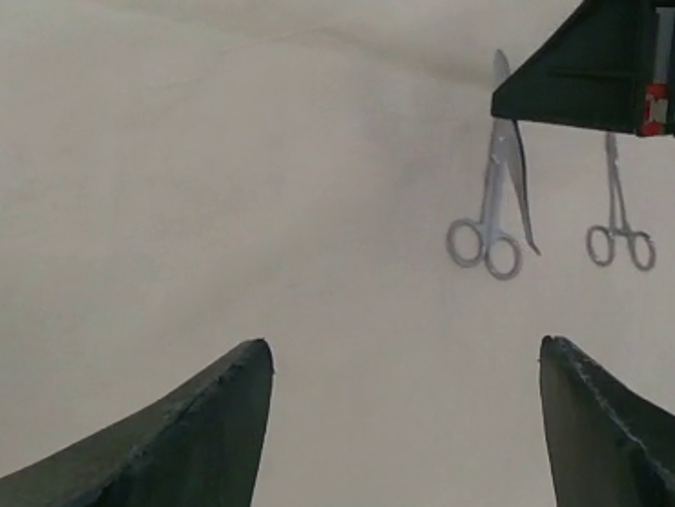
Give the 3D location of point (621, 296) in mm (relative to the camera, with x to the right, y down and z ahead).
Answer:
(192, 29, 461)

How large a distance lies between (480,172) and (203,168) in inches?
6.68

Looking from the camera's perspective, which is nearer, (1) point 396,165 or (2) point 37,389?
(2) point 37,389

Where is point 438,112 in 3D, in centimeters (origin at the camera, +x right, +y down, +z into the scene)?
(6.1, -8.5, 42.0)

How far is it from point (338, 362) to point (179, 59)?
165mm

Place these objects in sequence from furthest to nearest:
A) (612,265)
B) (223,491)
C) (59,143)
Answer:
(612,265) → (59,143) → (223,491)

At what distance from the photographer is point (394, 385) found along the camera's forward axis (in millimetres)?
366

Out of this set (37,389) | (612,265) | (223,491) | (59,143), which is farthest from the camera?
(612,265)

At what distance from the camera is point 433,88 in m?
0.423

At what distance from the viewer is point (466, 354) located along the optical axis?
39.1 cm

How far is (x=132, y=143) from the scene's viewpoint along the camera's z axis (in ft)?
1.091

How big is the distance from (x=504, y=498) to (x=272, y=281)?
0.173m

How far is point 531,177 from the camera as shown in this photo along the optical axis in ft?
1.459

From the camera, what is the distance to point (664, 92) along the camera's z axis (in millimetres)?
255

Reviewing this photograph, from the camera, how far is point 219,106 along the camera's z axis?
356mm

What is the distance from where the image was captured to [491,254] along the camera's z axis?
1.364 feet

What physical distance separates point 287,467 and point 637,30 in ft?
0.785

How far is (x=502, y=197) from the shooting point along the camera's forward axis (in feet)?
1.410

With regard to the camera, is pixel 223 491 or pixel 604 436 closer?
pixel 604 436

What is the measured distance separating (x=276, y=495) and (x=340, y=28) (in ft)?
0.811

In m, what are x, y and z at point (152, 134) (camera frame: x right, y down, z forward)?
(-0.083, -0.055, 0.337)

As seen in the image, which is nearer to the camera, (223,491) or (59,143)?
(223,491)

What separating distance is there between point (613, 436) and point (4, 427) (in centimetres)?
25.6
